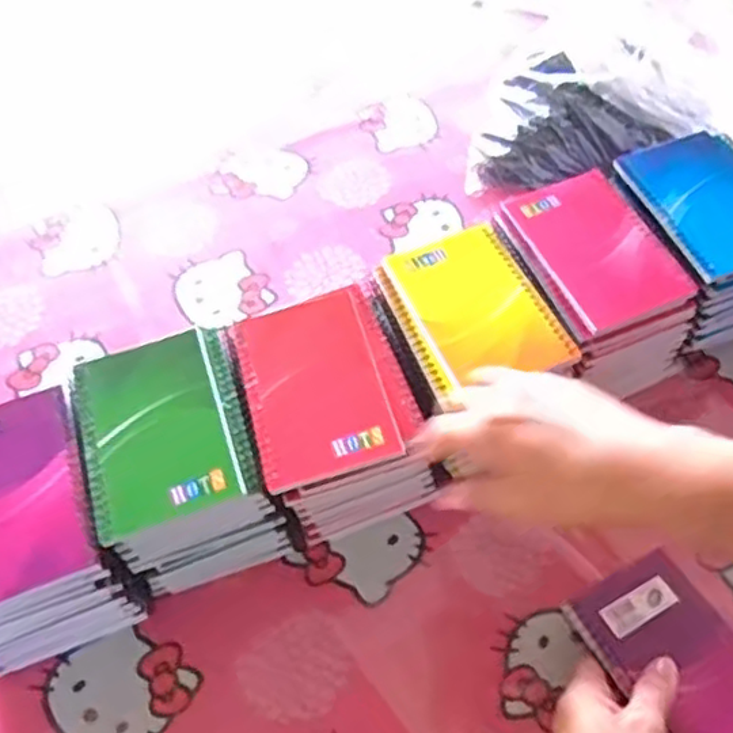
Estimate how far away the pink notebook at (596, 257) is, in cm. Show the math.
Endpoints: (549, 185), (642, 323)
Actual size: about 11.7 cm
Size in the image = sqrt((642 - 549)^2 + (323 - 185)^2) = 166 px
Focal length: about 790 px
Distance from the camera = focal length * actual size / size in the image = 790 * 11.7 / 166 = 55.7 cm
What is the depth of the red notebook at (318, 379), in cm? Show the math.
Endpoints: (294, 305), (342, 475)
Actual size: about 11.1 cm
Size in the image = sqrt((342 - 294)^2 + (475 - 305)^2) = 177 px
Distance from the camera = focal length * actual size / size in the image = 790 * 11.1 / 177 = 49.5 cm
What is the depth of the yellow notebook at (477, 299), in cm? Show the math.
Endpoints: (476, 224), (551, 371)
Actual size: about 11.0 cm
Size in the image = sqrt((551 - 476)^2 + (371 - 224)^2) = 165 px
Distance from the camera = focal length * actual size / size in the image = 790 * 11.0 / 165 = 52.7 cm
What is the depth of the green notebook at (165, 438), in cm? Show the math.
Endpoints: (140, 346), (184, 518)
Actual size: about 10.7 cm
Size in the image = sqrt((184 - 140)^2 + (518 - 346)^2) = 178 px
Distance from the camera = focal length * actual size / size in the image = 790 * 10.7 / 178 = 47.5 cm
